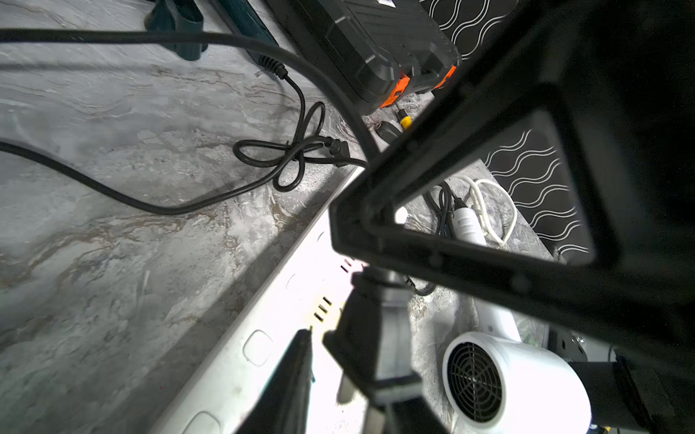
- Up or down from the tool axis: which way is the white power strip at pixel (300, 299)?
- To aim directly at the white power strip at pixel (300, 299), the end effector must shift, in its own frame, down.
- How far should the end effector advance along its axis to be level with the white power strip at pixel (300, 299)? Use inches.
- 2.4 inches along the approach axis.
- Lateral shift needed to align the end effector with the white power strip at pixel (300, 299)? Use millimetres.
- 29 millimetres left to line up with the white power strip at pixel (300, 299).
